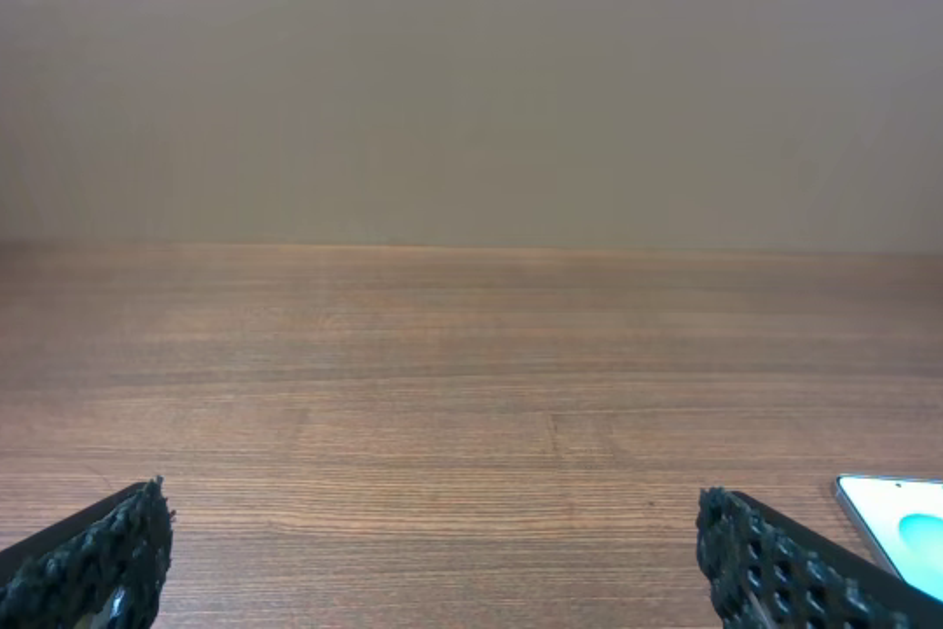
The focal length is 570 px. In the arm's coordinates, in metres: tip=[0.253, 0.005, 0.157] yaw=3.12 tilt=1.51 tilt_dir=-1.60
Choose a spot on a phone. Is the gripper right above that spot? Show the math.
Phone: pixel (931, 535)
Where the gripper would land: below the image
Gap right in the image: about 0.258 m
Gap up in the image: about 0.134 m
Image right, in the arm's axes = (cos(yaw), sin(yaw)) = (cos(3.12), sin(3.12)) = (-1.000, 0.022)
Image up, in the arm's axes = (-sin(yaw), cos(yaw)) = (-0.022, -1.000)
Move = gap right * image right + gap up * image up = 0.258 * (-1.000, 0.022) + 0.134 * (-0.022, -1.000) = (-0.261, -0.128) m
Goal = tip + move = (0.253, 0.005) + (-0.261, -0.128) = (-0.008, -0.123) m
Length of the move = sqrt((-0.261)^2 + (-0.128)^2) = 0.291 m
Lined up (within 0.02 m)? 0.291 >= 0.02, so no
